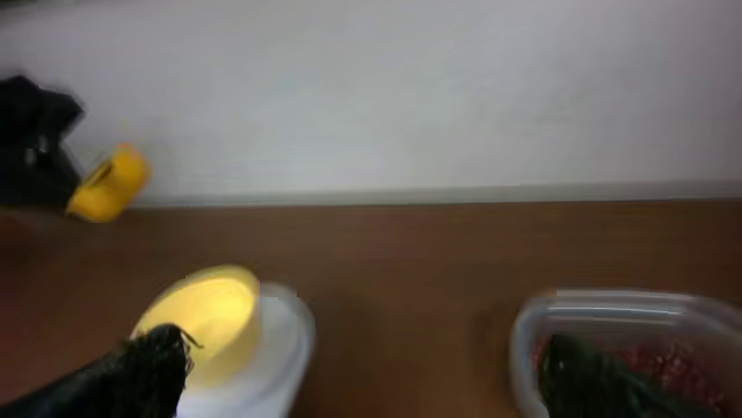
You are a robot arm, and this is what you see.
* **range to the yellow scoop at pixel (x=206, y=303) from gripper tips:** 14.3 inches.
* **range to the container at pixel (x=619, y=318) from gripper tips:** 11.8 inches.
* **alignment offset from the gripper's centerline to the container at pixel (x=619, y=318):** Right: 8.1 inches, then down: 5.4 inches.
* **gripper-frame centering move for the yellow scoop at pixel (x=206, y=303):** Left: 6.9 inches, then down: 7.5 inches.
